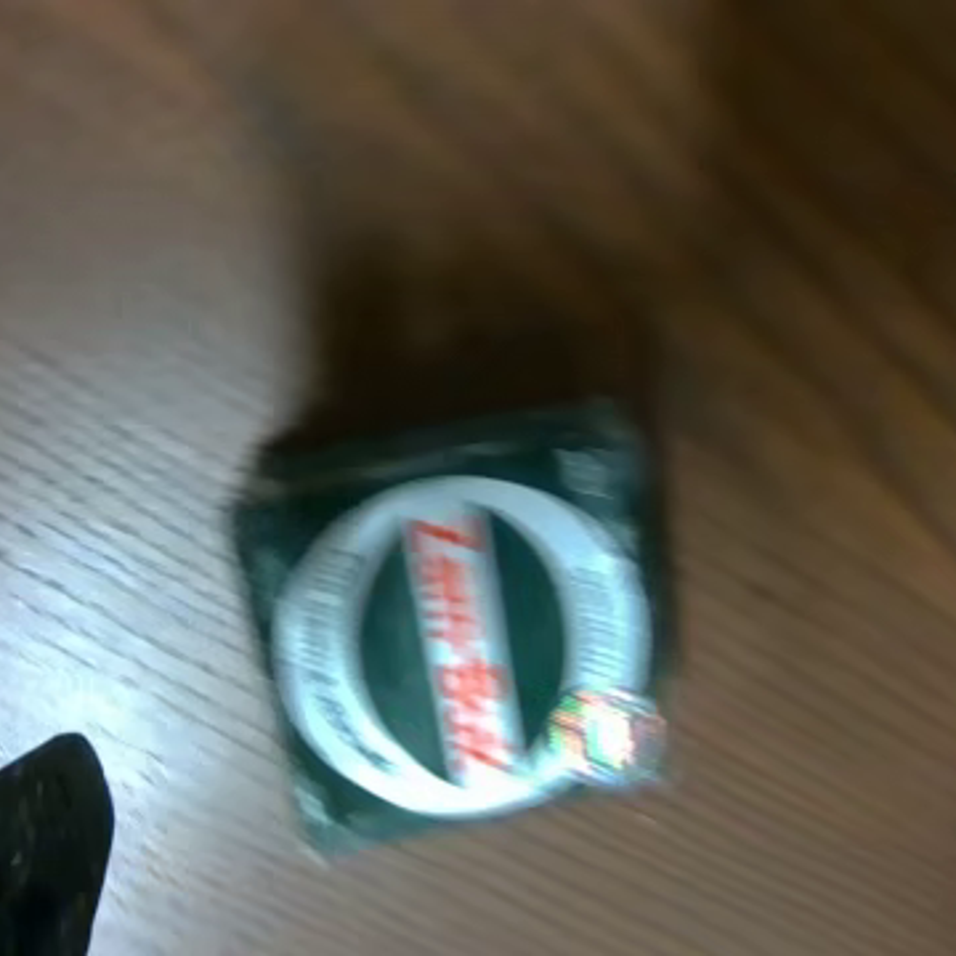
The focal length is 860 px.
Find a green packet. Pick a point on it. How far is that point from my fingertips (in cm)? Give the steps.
Where the fingertips would meet: at (518, 790), depth ≈ 9.5 cm
Green packet: at (455, 545), depth ≈ 12.6 cm
Ahead = object depth − fingertip depth = 12.6 − 9.5 = 3.1 cm
Right of the fingertips ≈ -0.9 cm
Down from the fingertips ≈ -2.4 cm
Total distance = √(ahead² + right² + down²) = √(3.1² + (-0.9)² + (-2.4)²) = 4.0 cm
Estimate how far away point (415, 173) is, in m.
0.140
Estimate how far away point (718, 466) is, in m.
0.159
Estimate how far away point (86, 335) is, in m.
0.137
